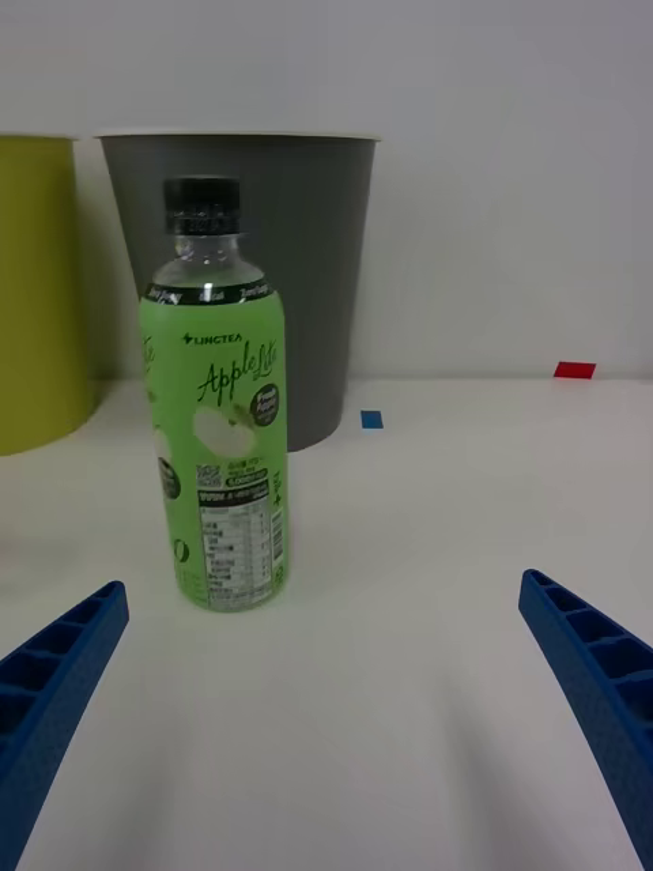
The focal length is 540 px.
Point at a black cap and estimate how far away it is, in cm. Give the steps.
Position in the image: (187, 204)
Edges: (165, 205), (238, 205)
Size in the image = 238 − 165 = 73 px
Real size ≈ 2.9 cm
Distance = focal length × real size ÷ size in the image = 540 × 2.9 ÷ 73 = 21.5 cm
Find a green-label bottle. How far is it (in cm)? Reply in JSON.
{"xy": [211, 336], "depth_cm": 21.4}
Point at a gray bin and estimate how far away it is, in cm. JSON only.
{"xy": [305, 215], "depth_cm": 35.3}
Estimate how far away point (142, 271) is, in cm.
38.5
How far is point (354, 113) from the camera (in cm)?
46.7
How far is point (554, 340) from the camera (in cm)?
58.3
